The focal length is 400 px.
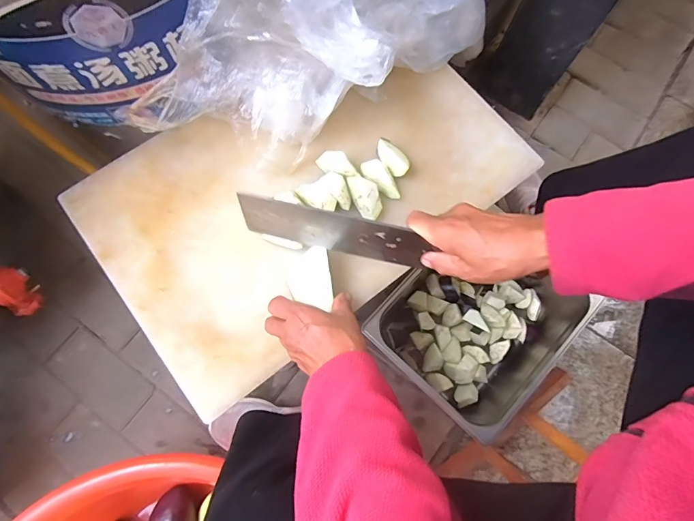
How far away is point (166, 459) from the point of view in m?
0.562

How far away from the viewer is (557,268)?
0.319 metres

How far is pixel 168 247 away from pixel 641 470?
0.512m

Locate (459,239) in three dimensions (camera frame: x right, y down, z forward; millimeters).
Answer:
(98, -18, 354)

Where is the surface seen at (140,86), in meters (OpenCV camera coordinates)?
(-0.266, -0.223, 0.519)

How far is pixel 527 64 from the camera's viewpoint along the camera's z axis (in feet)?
2.706

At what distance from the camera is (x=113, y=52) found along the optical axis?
0.459 m

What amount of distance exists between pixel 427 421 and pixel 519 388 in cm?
18.2

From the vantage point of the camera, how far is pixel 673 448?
0.716ft

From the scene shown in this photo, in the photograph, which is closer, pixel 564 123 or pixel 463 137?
pixel 463 137

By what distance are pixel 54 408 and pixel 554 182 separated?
100.4cm

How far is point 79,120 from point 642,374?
0.761 meters

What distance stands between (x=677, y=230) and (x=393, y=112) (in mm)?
380

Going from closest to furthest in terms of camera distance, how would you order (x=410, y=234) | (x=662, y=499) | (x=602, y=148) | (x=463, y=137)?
(x=662, y=499)
(x=410, y=234)
(x=463, y=137)
(x=602, y=148)

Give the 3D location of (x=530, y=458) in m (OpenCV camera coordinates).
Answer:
(0.334, 0.360, 0.733)

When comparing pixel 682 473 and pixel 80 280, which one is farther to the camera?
pixel 80 280

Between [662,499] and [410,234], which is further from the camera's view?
[410,234]

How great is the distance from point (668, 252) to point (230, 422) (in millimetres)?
688

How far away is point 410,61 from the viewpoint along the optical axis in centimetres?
57.3

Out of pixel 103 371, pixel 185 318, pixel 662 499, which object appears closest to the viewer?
pixel 662 499

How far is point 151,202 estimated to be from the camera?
0.532m

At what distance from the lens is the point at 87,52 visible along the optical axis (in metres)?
0.450

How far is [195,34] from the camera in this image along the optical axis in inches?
16.58
